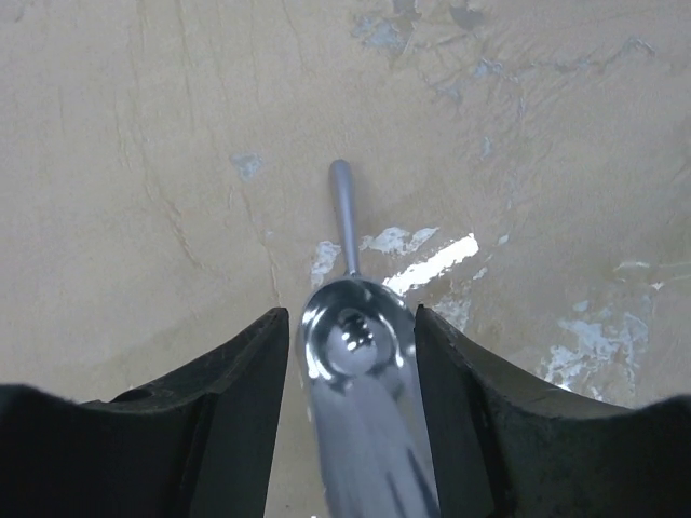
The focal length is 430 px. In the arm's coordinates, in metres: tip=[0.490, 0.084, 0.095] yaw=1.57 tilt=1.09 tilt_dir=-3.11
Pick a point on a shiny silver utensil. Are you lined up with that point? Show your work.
Shiny silver utensil: pixel (356, 339)
Spot straight below the gripper: (360, 328)
Error right in the picture ≈ -0.002 m
Error up in the picture ≈ -0.005 m
Picture right, in the arm's axes = (cos(yaw), sin(yaw)) = (cos(1.57), sin(1.57)) = (0.001, 1.000)
Picture up, in the arm's axes = (-sin(yaw), cos(yaw)) = (-1.000, 0.001)
Move = error right × picture right + error up × picture up = -0.002 × (0.001, 1.000) + (-0.005) × (-1.000, 0.001) = (0.005, -0.002) m
Goal = tip + move = (0.490, 0.084) + (0.005, -0.002) = (0.495, 0.082) m
Distance to move = √(0.005² + (-0.002)²) = 0.005 m
Lined up (within 0.02 m)? 0.005 < 0.02, so yes
